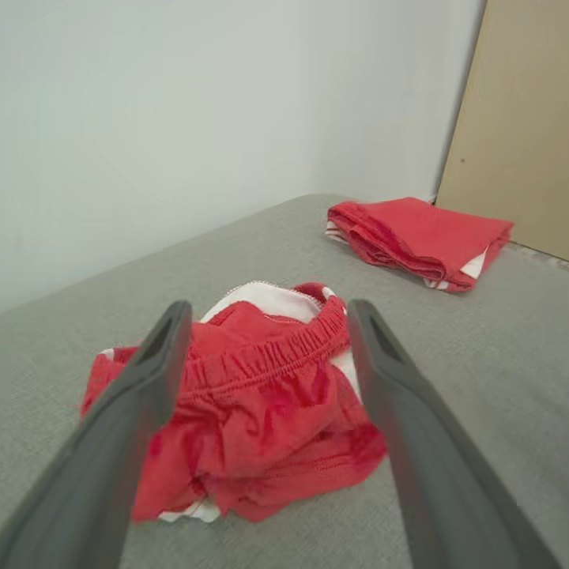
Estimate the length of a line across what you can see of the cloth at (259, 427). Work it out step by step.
True size ≈ 14.0 cm
Opposite edges: (259, 282), (259, 521)
Size in the image = 521 - 282 = 239 px
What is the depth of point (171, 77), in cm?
54.4
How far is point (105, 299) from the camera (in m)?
0.382
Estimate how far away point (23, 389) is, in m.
0.278
